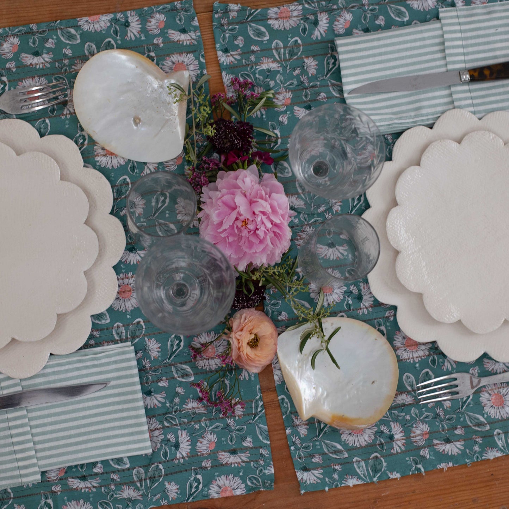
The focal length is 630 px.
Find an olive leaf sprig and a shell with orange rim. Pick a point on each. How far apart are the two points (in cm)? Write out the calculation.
Olive leaf sprig: at (289, 295), depth ≈ 67.5 cm
Shell with orange rim: at (345, 383), depth ≈ 69.6 cm
Offset in the image plane ≈ 11.8 cm
Depth offset = 69.6 - 67.5 = 2.1 cm
Distance = √(offset in the image plane² + depth offset²) = √(11.8² + 2.1²) = 12.0 cm
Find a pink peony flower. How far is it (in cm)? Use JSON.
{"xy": [247, 218], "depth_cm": 60.4}
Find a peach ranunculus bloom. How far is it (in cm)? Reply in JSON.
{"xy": [252, 339], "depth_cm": 66.2}
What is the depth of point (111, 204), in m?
0.69
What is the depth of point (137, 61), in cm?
67.5
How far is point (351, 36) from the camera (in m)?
0.70
